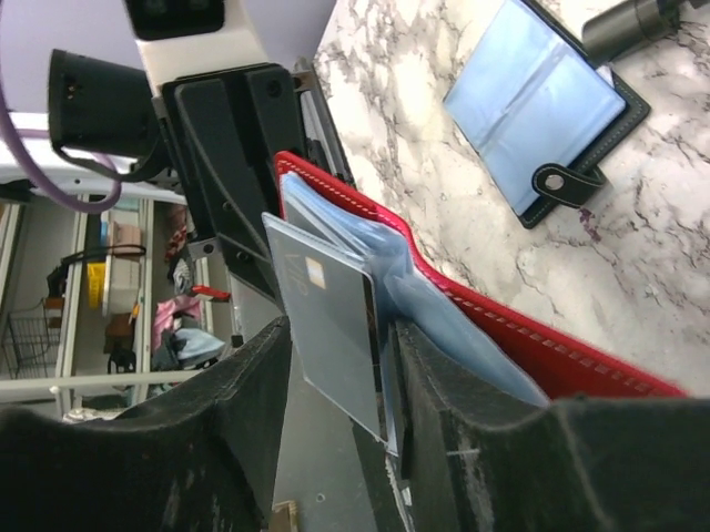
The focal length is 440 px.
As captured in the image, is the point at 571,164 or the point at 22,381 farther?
the point at 22,381

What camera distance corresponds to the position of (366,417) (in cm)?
16.8

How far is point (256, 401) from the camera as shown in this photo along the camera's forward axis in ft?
0.309

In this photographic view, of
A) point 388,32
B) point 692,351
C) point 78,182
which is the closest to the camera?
point 692,351

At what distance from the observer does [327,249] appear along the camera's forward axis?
0.454ft

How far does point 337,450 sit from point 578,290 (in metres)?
0.385

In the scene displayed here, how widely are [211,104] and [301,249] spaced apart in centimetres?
9.4

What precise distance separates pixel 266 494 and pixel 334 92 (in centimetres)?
59.8

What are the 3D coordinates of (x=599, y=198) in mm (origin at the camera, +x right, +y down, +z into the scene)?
(149, -44, 267)

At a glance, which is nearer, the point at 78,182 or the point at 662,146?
the point at 662,146

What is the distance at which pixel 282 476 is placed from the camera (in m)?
0.714

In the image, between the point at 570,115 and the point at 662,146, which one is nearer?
the point at 662,146

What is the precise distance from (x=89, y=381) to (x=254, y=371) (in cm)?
217.4

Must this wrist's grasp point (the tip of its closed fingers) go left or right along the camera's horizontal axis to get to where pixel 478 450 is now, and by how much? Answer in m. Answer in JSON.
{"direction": "right", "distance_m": 0.019}

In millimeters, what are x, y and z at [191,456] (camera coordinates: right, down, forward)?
(-23, 25, 58)

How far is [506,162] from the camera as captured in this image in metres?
0.323

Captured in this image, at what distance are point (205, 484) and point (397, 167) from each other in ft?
1.407

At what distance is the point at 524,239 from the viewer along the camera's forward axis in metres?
0.315

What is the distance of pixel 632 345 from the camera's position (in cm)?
24.6

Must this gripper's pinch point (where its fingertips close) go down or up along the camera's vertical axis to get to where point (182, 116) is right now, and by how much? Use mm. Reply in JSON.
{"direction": "up", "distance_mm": 88}

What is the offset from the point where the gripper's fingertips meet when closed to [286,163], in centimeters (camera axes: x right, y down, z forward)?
(-2.2, -6.0, 1.9)

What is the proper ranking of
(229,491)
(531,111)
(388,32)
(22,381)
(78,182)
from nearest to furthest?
1. (229,491)
2. (531,111)
3. (78,182)
4. (388,32)
5. (22,381)

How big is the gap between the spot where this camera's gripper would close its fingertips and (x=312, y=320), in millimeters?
24

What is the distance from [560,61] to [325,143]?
0.391 meters

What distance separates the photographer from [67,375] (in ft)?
6.064

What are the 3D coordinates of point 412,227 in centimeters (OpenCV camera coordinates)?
(5.3, -4.1, 43.6)

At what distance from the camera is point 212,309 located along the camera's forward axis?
231.6 centimetres
